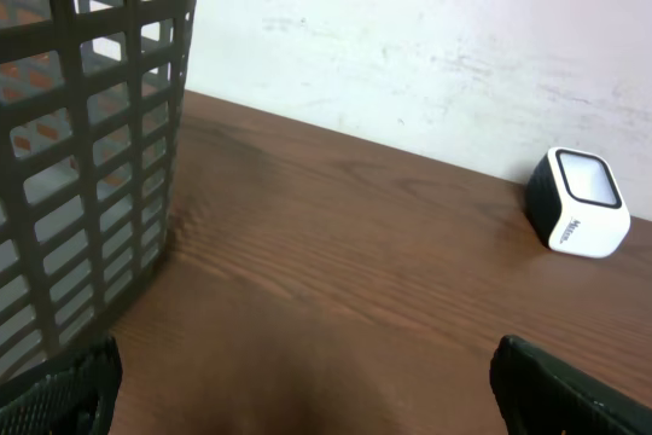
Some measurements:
Operator: The gripper needs to line up with the grey perforated basket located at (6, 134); what side-to-side move does that take in cm? Answer in JSON. Positive means right.
Robot: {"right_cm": -10.3}
Operator: vertical offset, wrist-cam image, gripper line to the grey perforated basket
Report lengths in cm. Answer in JSON. Use signs: + is down.
Robot: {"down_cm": -3.9}
Operator: In the approach direction, what's the distance between the fingertips and the grey perforated basket in cm? Answer in JSON.
Robot: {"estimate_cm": 6.3}
